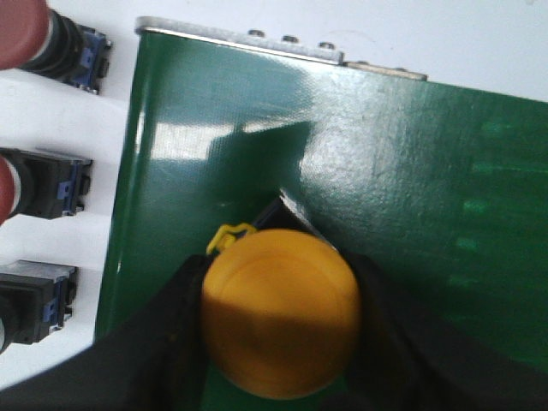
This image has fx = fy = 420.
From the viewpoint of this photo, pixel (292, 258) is 10.1 centimeters away.
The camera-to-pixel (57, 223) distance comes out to 23.3 centimeters.
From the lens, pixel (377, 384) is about 8.7 centimeters away.
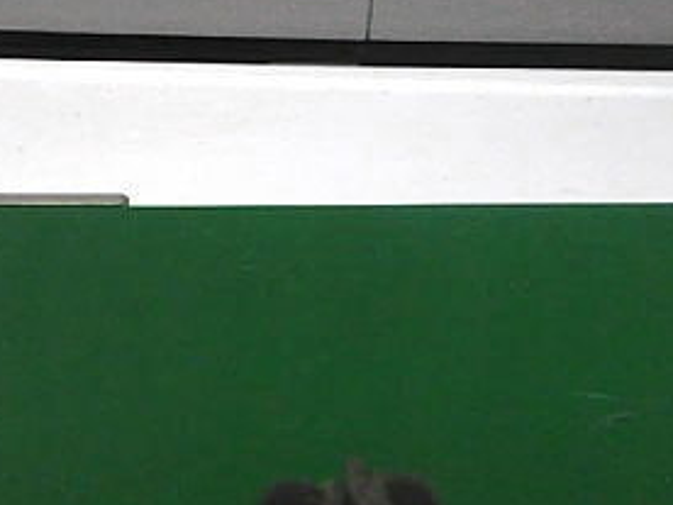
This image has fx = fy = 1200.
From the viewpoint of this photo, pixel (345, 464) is 31.8 centimeters away.
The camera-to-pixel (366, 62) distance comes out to 57.8 centimeters.
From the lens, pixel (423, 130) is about 54.0 centimeters away.
